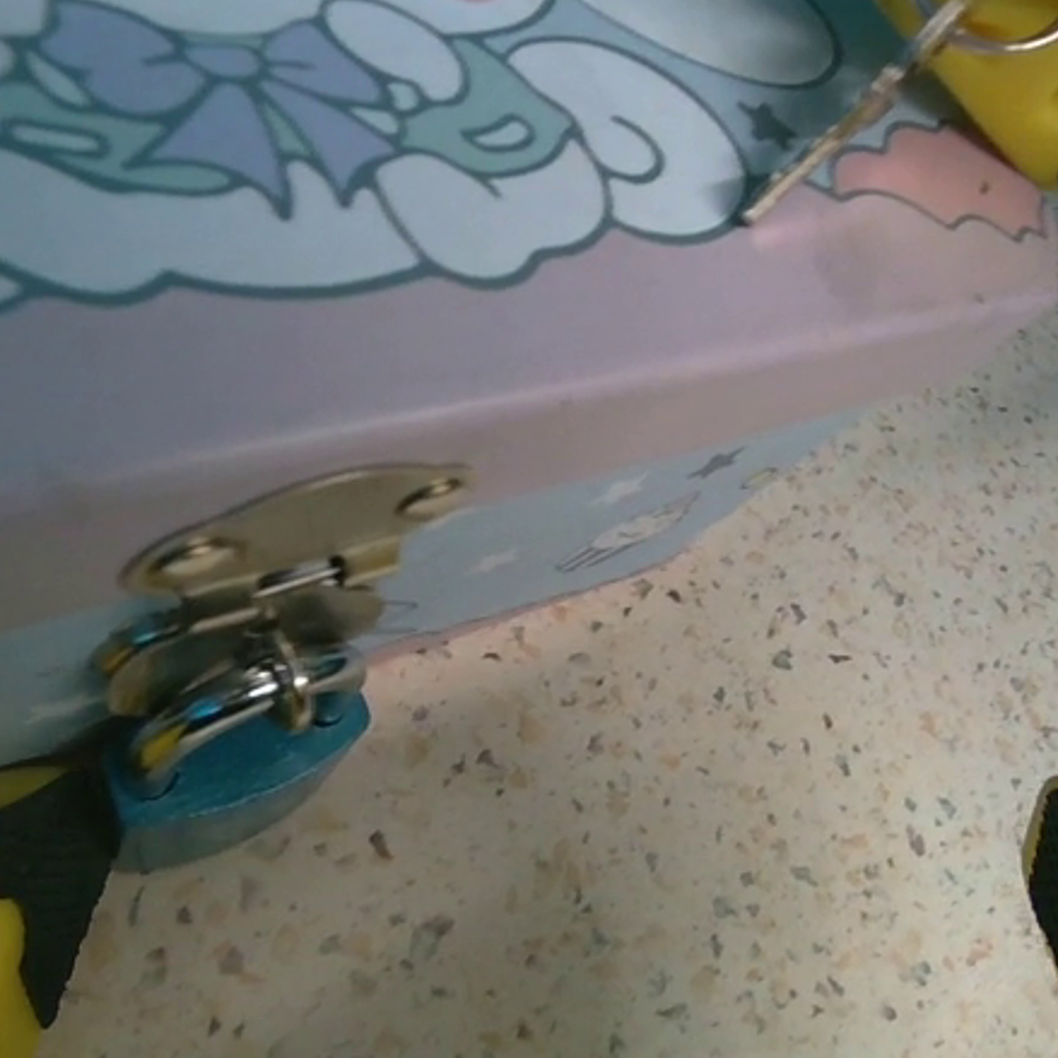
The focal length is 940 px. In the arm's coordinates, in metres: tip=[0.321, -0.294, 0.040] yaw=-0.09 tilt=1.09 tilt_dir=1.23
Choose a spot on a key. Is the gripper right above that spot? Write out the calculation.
Key: at (926, 44)
Spot straight below the gripper: (456, 869)
Offset right in the image ≈ 0.009 m
Offset up in the image ≈ 0.056 m
Image right, in the arm's axes = (cos(yaw), sin(yaw)) = (cos(-0.09), sin(-0.09)) = (0.996, -0.090)
Image up, in the arm's axes = (-sin(yaw), cos(yaw)) = (0.090, 0.996)
Move = offset right * image right + offset up * image up = 0.009 * (0.996, -0.090) + 0.056 * (0.090, 0.996) = (0.014, 0.055) m
Target = tip + move = (0.321, -0.294) + (0.014, 0.055) = (0.335, -0.239) m
Length of the move = sqrt(0.014^2 + 0.055^2) = 0.057 m
Lined up (within 0.02 m)? 0.057 >= 0.02, so no
